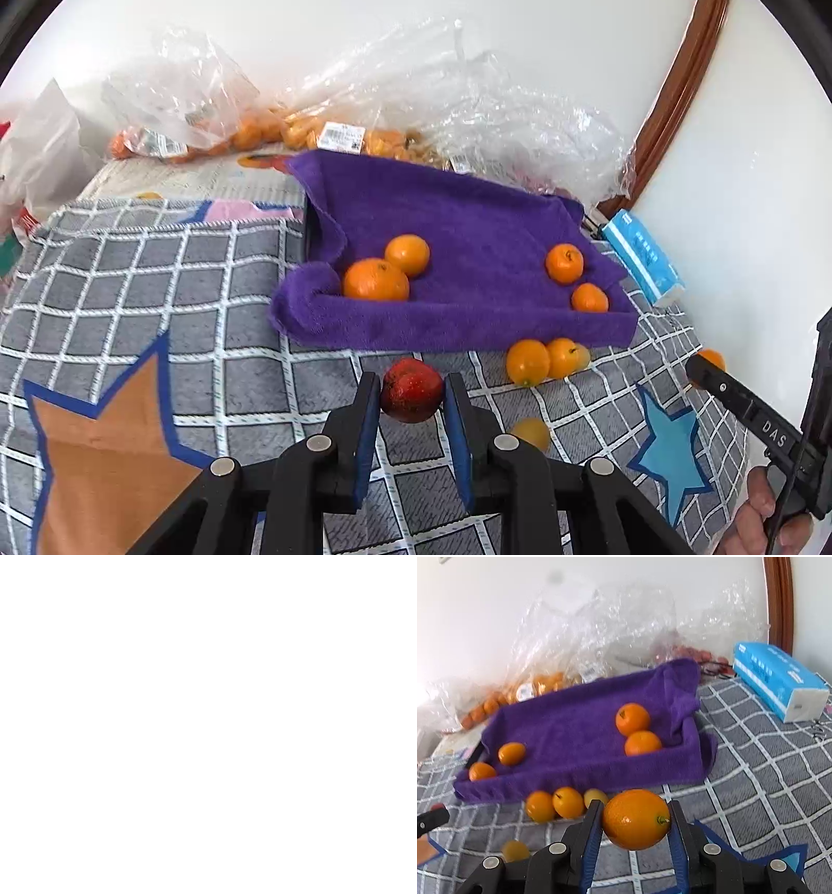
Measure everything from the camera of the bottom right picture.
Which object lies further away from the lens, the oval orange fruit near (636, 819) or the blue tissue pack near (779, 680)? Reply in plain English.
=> The blue tissue pack lies farther out.
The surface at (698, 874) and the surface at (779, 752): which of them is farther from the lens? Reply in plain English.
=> That would be the surface at (779, 752).
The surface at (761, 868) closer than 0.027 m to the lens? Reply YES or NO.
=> NO
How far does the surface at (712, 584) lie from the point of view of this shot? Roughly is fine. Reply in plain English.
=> About 0.43 m.
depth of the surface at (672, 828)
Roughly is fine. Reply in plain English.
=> About 0.10 m from the camera.
